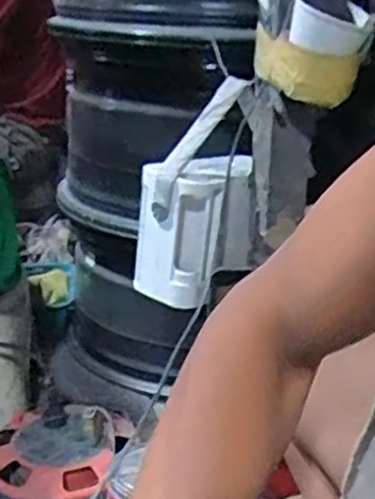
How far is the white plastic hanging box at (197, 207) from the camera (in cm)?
83.7
